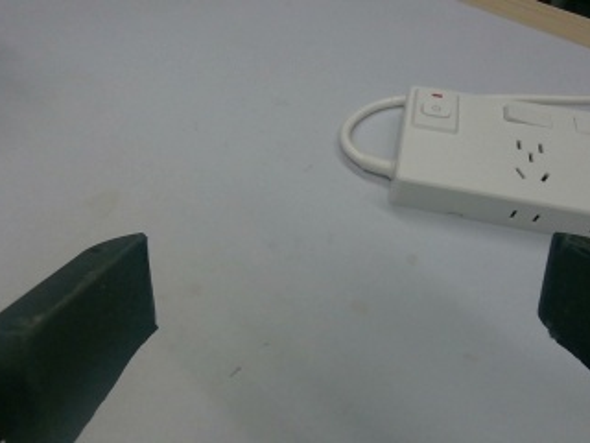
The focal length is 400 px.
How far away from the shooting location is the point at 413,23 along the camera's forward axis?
1.173 ft

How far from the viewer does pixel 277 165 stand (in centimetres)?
26.6

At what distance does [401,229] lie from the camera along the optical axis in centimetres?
23.5

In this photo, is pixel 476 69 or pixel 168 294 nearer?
pixel 168 294

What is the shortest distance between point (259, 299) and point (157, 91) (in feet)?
0.633

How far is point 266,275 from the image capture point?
8.66 inches

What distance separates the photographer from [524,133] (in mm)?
243

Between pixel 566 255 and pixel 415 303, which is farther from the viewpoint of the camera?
pixel 415 303

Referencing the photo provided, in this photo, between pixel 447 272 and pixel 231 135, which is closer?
pixel 447 272

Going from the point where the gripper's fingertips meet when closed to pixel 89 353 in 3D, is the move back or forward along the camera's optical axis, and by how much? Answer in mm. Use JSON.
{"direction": "back", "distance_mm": 42}

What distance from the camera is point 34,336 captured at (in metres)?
0.058

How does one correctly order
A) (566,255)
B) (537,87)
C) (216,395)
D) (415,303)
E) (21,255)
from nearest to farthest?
(566,255) → (216,395) → (415,303) → (21,255) → (537,87)

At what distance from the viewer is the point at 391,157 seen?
266 millimetres

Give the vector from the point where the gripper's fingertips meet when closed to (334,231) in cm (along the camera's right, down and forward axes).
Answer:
(1.1, 0.0, 12.3)

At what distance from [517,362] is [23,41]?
0.442m

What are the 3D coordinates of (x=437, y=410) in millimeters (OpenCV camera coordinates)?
(65, 86, 179)

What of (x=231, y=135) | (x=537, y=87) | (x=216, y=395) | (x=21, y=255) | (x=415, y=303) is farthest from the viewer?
(x=537, y=87)

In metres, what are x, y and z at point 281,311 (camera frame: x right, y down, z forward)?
(-0.007, 0.046, 0.208)

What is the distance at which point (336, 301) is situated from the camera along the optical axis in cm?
21.1

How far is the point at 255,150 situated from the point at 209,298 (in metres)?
0.109

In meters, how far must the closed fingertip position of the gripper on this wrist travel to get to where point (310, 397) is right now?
0.104

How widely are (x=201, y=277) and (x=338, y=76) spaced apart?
194 millimetres

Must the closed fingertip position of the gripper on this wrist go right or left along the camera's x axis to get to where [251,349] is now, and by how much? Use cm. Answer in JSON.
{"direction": "left", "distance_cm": 3.3}

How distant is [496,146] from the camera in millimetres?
237

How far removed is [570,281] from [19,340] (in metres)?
0.099

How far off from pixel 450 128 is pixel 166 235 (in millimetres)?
184

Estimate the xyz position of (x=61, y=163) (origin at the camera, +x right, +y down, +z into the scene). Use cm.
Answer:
(-15.5, -3.9, 27.1)
